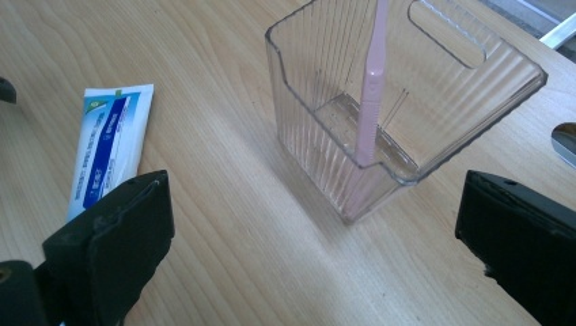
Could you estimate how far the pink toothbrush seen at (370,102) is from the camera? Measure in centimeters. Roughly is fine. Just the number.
19
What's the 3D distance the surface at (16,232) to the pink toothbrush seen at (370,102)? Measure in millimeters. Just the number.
268
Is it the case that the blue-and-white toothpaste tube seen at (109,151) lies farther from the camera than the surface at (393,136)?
No.
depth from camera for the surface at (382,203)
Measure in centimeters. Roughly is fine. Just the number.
16
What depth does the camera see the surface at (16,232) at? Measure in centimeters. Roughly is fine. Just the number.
22
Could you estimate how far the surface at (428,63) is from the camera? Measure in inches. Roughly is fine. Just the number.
7
